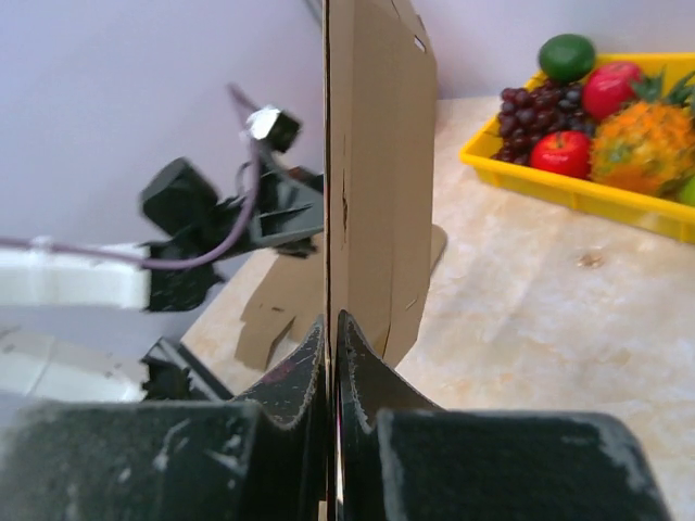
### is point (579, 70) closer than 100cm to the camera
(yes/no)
Yes.

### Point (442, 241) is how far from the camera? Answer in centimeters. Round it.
Approx. 63cm.

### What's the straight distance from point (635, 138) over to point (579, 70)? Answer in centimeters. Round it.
Approx. 22cm.

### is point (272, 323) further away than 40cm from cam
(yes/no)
Yes.

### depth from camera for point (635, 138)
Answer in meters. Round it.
Approx. 0.44m.

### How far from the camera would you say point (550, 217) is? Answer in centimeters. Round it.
Approx. 56cm.

